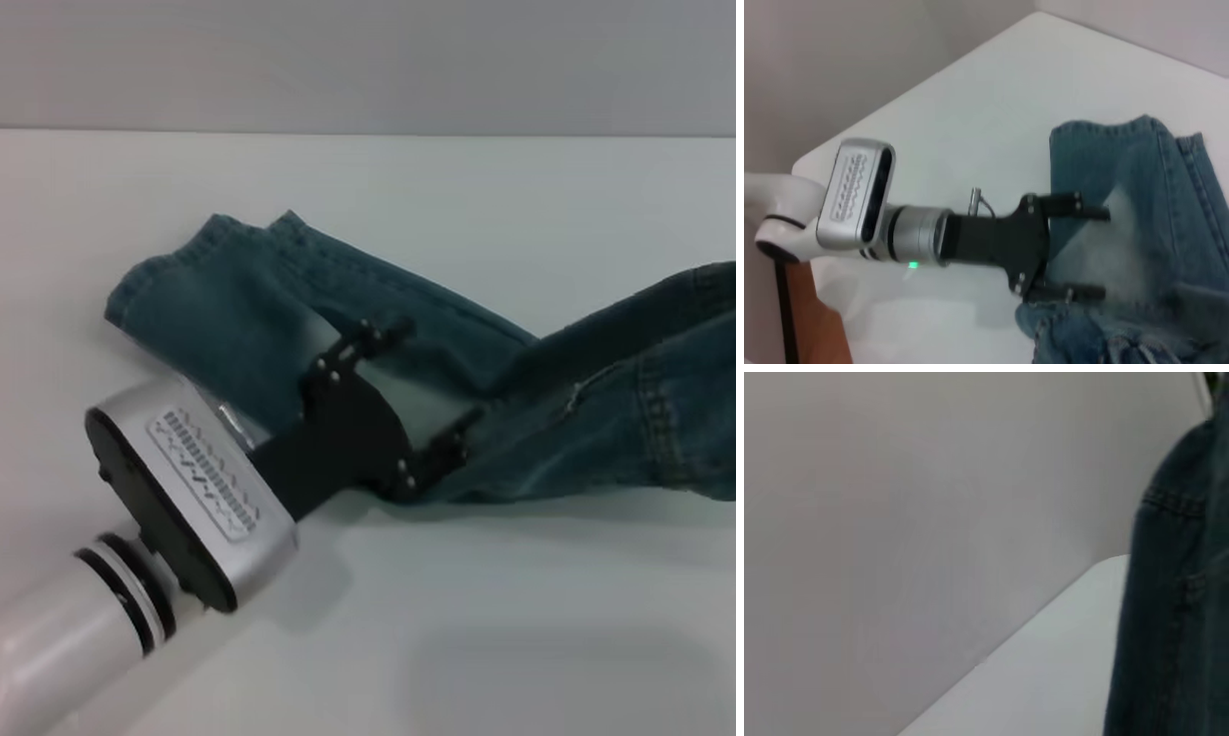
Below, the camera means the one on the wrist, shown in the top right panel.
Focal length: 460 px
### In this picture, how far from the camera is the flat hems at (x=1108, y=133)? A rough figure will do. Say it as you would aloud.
twenty-three inches

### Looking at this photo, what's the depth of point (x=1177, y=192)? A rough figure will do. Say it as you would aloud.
twenty inches

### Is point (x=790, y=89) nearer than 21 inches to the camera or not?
no

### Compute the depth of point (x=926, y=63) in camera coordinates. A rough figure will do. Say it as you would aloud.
fifty inches

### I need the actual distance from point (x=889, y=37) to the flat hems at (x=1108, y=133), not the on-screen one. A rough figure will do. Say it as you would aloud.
thirty inches

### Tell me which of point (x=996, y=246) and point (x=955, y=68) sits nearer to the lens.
point (x=996, y=246)

